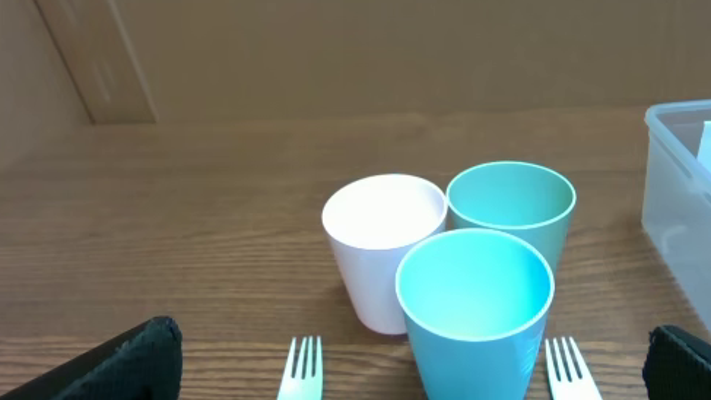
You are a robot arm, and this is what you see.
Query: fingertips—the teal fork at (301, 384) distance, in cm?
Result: Estimated at 21.0 cm.
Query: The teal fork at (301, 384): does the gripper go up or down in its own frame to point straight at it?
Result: The gripper should go down.
